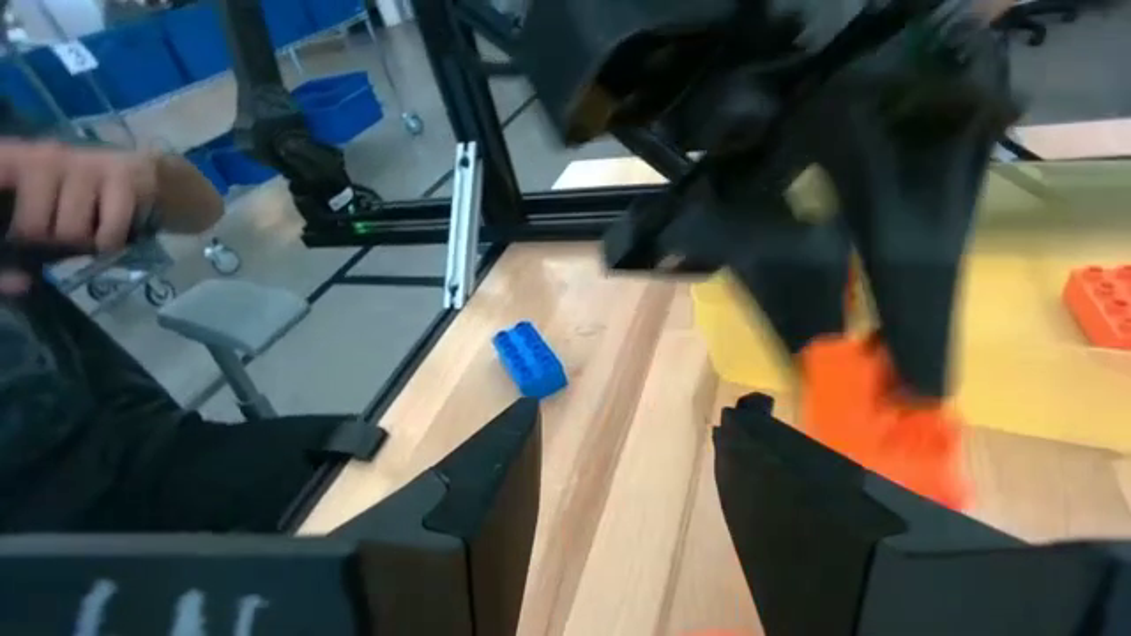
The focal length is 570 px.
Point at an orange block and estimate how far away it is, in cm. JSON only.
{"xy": [1098, 288], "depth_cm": 32.0}
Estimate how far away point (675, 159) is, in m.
0.46
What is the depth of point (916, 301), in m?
0.14
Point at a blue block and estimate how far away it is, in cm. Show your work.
Position in the image: (532, 364)
Endpoints: (509, 374), (549, 348)
Apparent size = sqrt((549 - 509)**2 + (374 - 348)**2) = 48 px
Real size ~ 3.3 cm
Distance = focal length * real size / apparent size = 570 * 3.3 / 48 = 39.2 cm
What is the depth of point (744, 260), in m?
0.18
